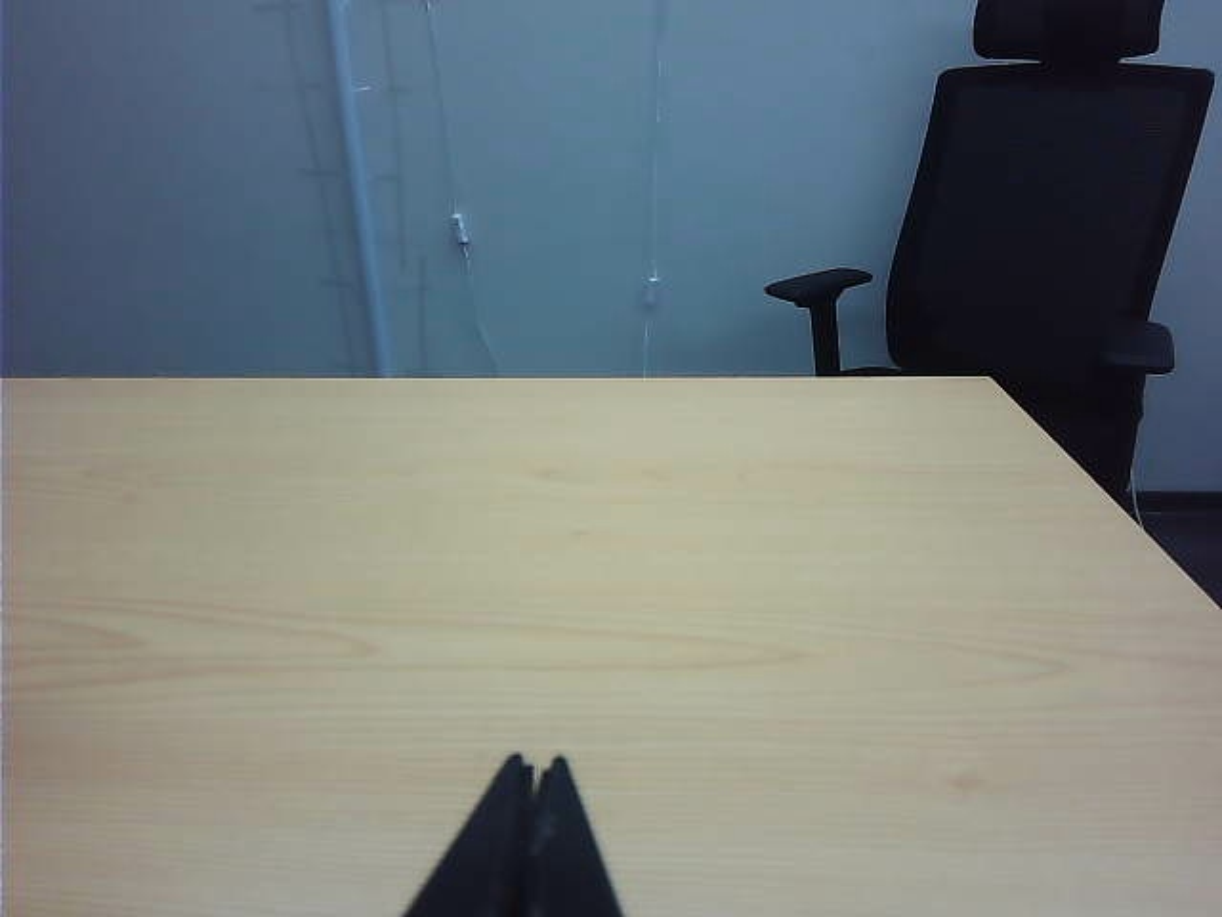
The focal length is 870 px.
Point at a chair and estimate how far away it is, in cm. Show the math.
Pixel: (1041, 213)
Opposite edges: (907, 217), (1164, 253)
Apparent size = √((1164 - 907)² + (253 - 217)²) = 260 px
Real size ≈ 43.4 cm
Distance = focal length · real size / apparent size = 870 · 43.4 / 260 = 145.2 cm
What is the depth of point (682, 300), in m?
1.839
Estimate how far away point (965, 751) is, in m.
0.333
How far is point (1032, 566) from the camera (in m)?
0.451
